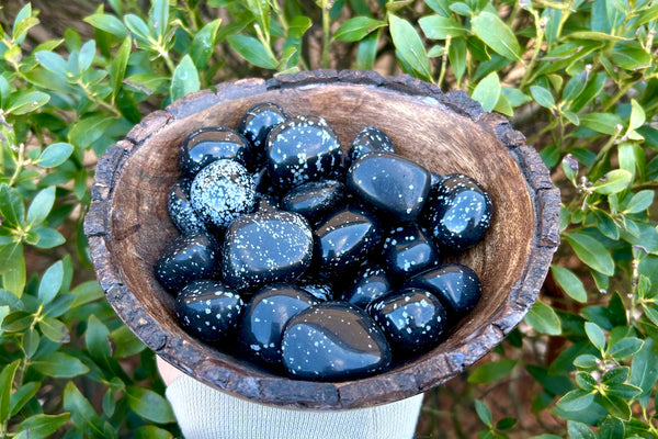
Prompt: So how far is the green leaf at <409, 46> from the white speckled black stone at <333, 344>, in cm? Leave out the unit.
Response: 13.5

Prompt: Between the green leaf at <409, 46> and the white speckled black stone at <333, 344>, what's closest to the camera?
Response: white speckled black stone

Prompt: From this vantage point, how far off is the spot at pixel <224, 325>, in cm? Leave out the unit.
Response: 28.7

